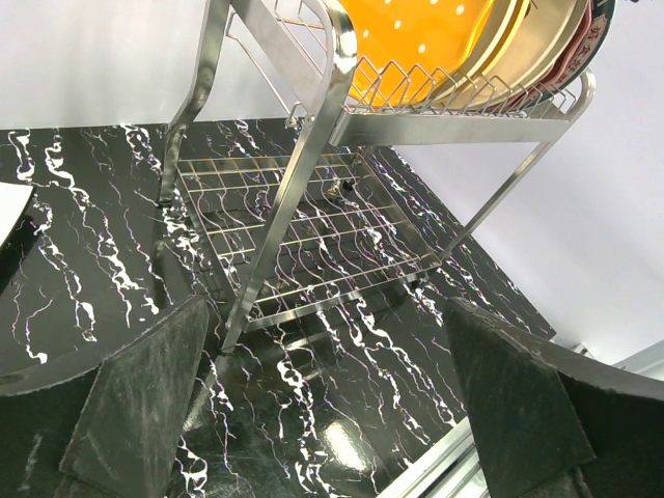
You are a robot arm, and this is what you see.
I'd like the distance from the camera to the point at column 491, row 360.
10.7 centimetres
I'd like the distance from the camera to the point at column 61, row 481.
7.0 centimetres
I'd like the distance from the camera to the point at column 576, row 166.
75.7 centimetres
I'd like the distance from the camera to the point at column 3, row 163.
56.6 centimetres
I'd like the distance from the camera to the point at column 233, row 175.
73.8 centimetres
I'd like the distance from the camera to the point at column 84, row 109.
64.5 centimetres
